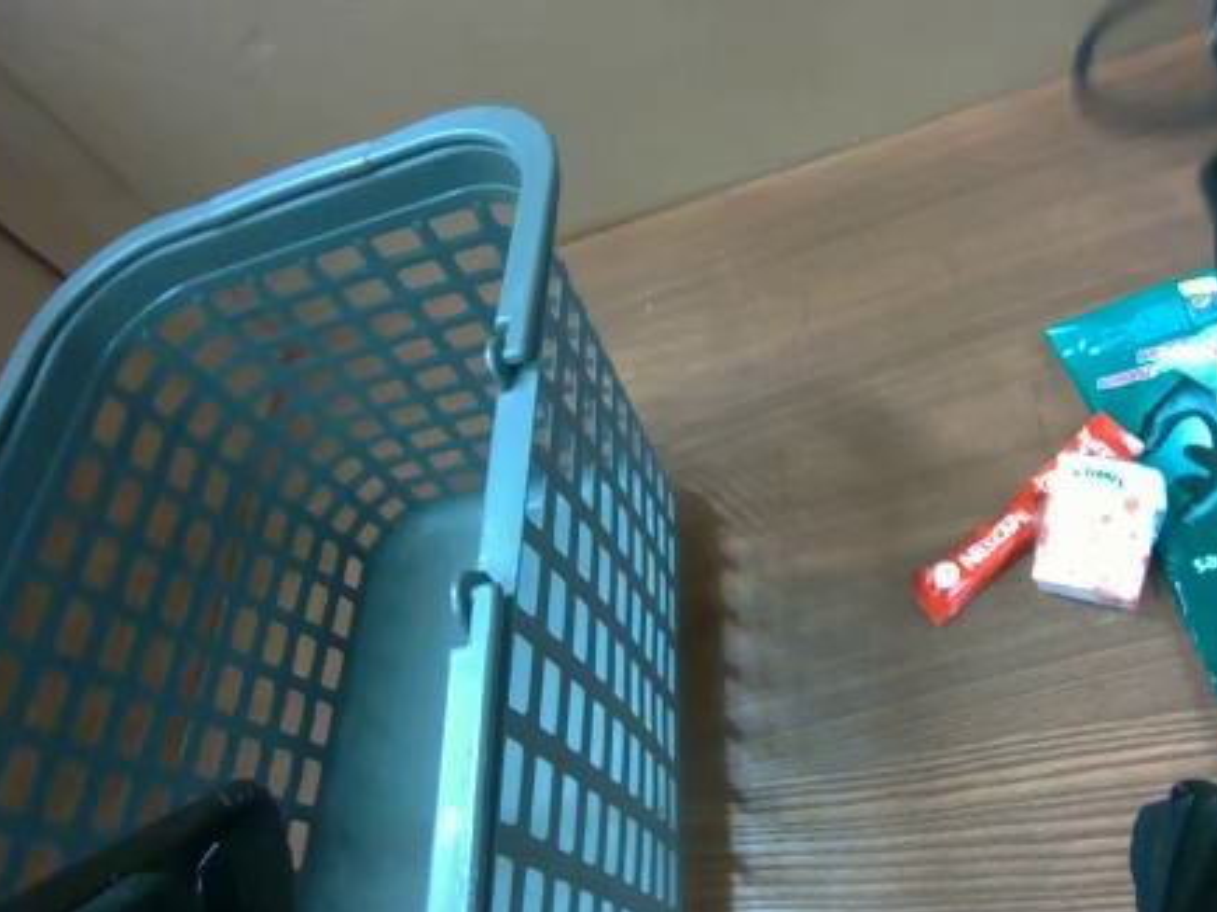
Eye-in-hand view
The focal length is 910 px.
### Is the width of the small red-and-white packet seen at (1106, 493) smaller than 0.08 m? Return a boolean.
true

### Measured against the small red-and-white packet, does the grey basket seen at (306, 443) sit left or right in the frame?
left

